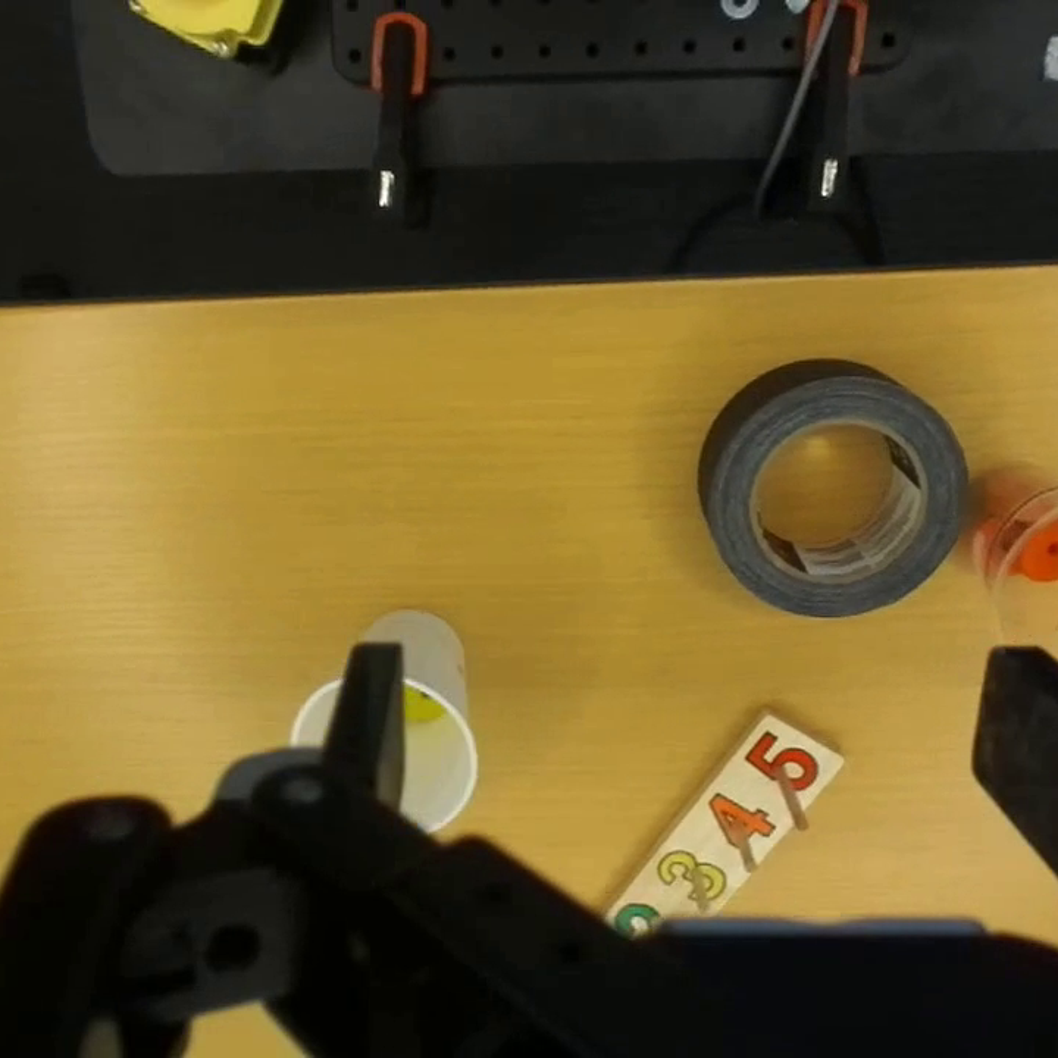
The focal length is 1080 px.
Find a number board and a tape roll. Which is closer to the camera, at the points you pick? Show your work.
Number board: at (745, 813), depth ≈ 61.6 cm
Tape roll: at (844, 578), depth ≈ 52.7 cm
Comparison: 52.7 < 61.6
Closer to the camera: tape roll
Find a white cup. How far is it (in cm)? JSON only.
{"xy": [432, 644], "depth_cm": 55.8}
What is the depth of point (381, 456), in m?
0.573
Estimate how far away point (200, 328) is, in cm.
55.7
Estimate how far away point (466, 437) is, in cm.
56.5
